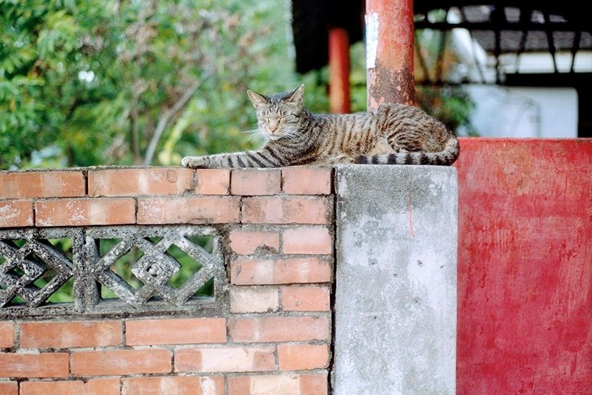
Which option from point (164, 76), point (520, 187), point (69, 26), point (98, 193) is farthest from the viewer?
point (164, 76)

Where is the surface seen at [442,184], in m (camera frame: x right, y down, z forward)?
(0.62, -0.05, 2.31)

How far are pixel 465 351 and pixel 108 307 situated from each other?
67.8 inches

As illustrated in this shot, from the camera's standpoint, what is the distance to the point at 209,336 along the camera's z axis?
2.24m

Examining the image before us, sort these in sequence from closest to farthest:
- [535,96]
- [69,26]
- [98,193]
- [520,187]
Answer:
[98,193] < [520,187] < [69,26] < [535,96]

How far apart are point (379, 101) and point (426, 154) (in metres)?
0.47

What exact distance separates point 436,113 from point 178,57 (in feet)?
14.3

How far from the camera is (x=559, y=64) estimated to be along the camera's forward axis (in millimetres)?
9586

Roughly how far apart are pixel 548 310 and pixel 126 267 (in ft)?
14.9

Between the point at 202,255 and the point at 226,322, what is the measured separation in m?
0.29

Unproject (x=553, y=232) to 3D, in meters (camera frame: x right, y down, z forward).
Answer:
(1.32, 0.18, 2.80)

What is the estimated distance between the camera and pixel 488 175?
2.75 meters

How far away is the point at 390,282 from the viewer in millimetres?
2275

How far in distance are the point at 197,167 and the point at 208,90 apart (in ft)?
19.3

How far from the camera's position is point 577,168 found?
2785 millimetres

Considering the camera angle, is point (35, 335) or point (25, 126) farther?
point (25, 126)

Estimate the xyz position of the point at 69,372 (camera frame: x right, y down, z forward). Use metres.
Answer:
(-0.92, 0.71, 2.22)

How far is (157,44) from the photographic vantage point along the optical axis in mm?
6617

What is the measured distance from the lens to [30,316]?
88.0 inches

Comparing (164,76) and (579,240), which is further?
(164,76)

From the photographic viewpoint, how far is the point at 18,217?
2.20m

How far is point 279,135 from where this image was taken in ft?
11.5

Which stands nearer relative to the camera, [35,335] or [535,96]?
[35,335]
